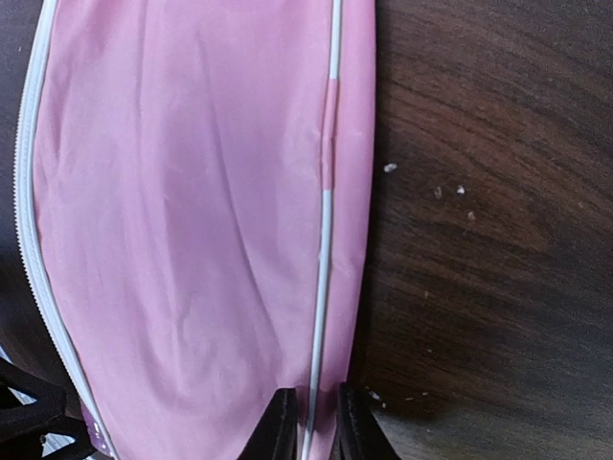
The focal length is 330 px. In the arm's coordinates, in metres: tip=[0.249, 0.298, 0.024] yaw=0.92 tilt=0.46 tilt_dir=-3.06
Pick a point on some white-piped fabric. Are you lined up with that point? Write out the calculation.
White-piped fabric: pixel (320, 287)
Going straight down, the gripper lands at: (322, 391)
Gap right in the picture ≈ 0.000 m
Gap up in the picture ≈ 0.036 m
Picture right, in the arm's axes = (cos(yaw), sin(yaw)) = (cos(0.92), sin(0.92)) = (0.606, 0.796)
Picture up, in the arm's axes = (-sin(yaw), cos(yaw)) = (-0.796, 0.606)
Move = gap right * picture right + gap up * picture up = 0.000 * (0.606, 0.796) + 0.036 * (-0.796, 0.606) = (-0.029, 0.022) m
Goal = tip + move = (0.249, 0.298) + (-0.029, 0.022) = (0.220, 0.320) m
Length of the move = sqrt((-0.029)^2 + 0.022^2) = 0.036 m
Lined up (within 0.02 m)? 0.036 >= 0.02, so no
